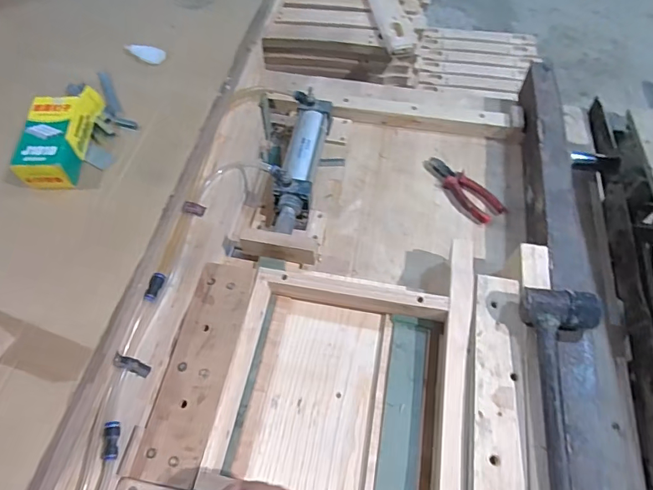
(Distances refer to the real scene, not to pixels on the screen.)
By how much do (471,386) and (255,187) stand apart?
18.94 inches

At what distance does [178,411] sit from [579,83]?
86.27 inches

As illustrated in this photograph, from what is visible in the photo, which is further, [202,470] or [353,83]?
[353,83]

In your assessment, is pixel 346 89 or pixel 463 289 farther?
pixel 346 89

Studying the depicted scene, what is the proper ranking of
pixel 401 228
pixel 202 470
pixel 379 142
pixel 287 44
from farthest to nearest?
pixel 287 44, pixel 379 142, pixel 401 228, pixel 202 470

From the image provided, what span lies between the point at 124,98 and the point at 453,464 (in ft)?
2.229

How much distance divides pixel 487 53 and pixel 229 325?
1671mm

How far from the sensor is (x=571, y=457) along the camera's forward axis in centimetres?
49.2

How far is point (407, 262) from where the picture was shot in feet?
2.338

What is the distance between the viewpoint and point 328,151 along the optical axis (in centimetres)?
82.8

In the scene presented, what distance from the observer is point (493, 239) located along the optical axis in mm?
740

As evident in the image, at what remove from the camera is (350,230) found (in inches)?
29.13

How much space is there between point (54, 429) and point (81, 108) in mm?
420

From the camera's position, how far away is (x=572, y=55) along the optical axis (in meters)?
2.119

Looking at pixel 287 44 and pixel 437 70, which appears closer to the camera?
pixel 287 44

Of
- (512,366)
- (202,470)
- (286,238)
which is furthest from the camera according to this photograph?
(286,238)

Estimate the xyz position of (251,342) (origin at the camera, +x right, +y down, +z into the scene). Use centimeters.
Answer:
(-10.1, 13.1, 58.1)

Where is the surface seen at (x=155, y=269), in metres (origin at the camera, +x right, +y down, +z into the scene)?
(-0.239, 0.034, 0.600)

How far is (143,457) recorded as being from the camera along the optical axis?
1.642 ft

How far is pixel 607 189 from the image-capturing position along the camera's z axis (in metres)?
0.788

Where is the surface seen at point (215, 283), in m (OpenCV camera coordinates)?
(-0.159, 0.055, 0.616)

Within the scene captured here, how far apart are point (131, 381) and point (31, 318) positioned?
135 mm

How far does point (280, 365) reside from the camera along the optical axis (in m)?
0.609
